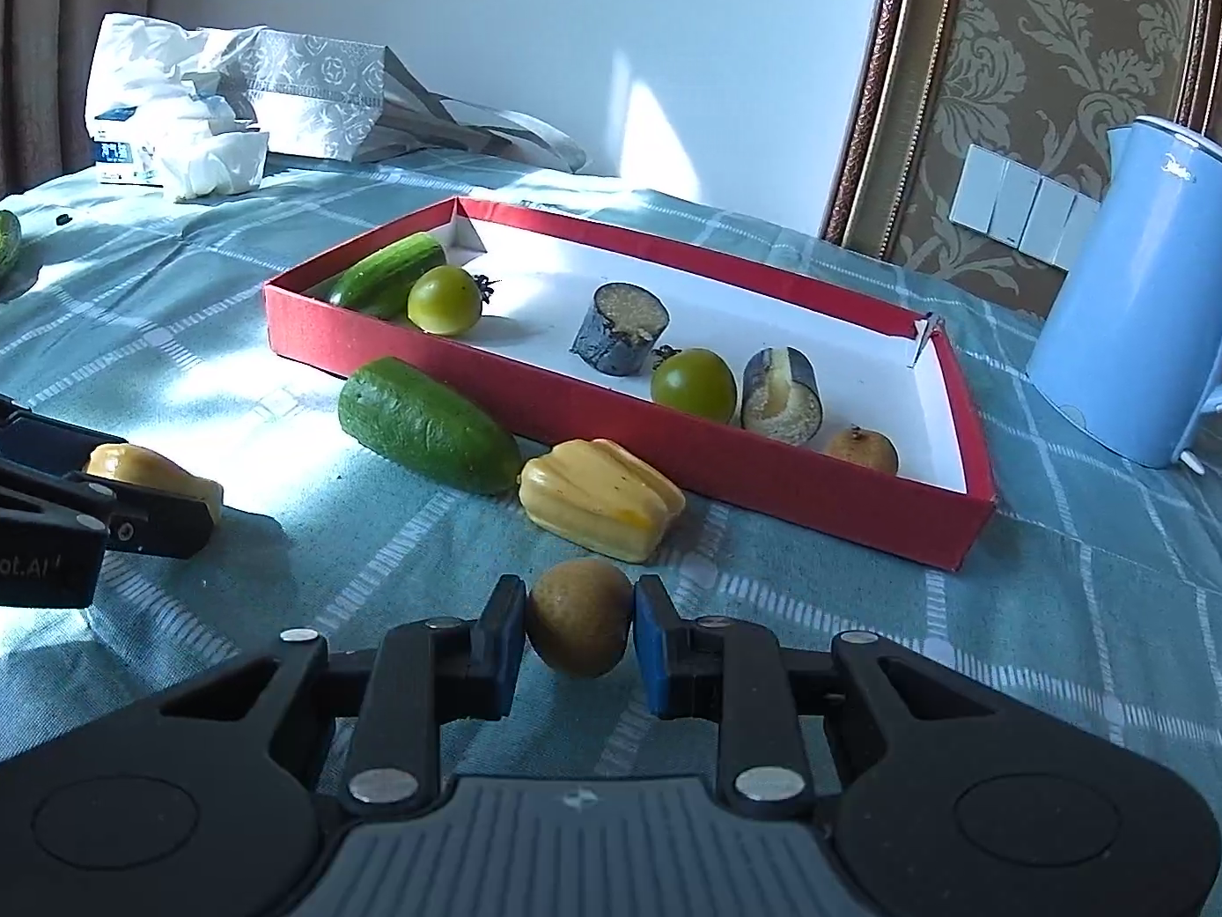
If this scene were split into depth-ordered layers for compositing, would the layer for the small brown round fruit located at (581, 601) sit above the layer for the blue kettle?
Yes
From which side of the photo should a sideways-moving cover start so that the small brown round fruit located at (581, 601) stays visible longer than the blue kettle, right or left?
Right
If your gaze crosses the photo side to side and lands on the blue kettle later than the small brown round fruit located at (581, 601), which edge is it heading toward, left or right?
Right
